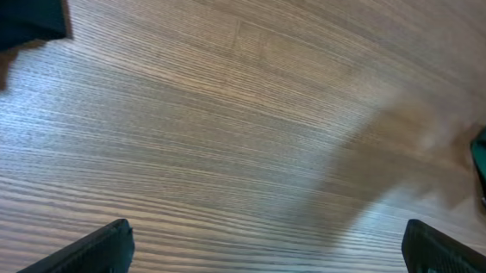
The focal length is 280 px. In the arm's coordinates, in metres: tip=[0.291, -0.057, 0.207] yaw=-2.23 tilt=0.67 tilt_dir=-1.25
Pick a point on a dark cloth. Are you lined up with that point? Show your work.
Dark cloth: at (29, 9)
Going straight down, the gripper lands at: (185, 181)
Offset right in the picture ≈ -0.135 m
Offset up in the picture ≈ 0.148 m
Picture right, in the arm's axes = (cos(yaw), sin(yaw)) = (cos(-2.23), sin(-2.23)) = (-0.612, -0.790)
Picture up, in the arm's axes = (-sin(yaw), cos(yaw)) = (0.790, -0.612)
Move = offset right × picture right + offset up × picture up = -0.135 × (-0.612, -0.790) + 0.148 × (0.790, -0.612) = (0.200, 0.016) m
Target = tip + move = (0.291, -0.057) + (0.200, 0.016) = (0.491, -0.041) m
Length of the move = √(0.200² + 0.016²) = 0.201 m
Lined up (within 0.02 m)? 0.201 ≥ 0.02, so no
